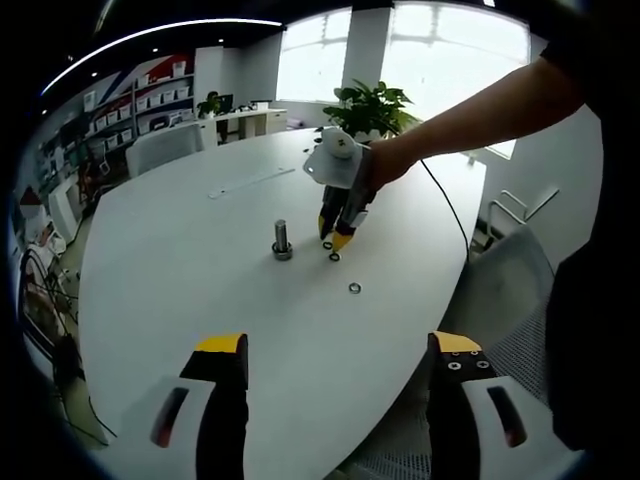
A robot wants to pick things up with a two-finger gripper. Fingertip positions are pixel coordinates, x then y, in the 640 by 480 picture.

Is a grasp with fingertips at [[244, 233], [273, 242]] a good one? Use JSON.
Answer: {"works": false, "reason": "finger_hits_object"}

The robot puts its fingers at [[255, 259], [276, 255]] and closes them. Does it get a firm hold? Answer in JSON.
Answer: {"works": false, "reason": "misses"}

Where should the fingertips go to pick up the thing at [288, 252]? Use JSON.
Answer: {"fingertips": [[265, 239], [297, 238]]}

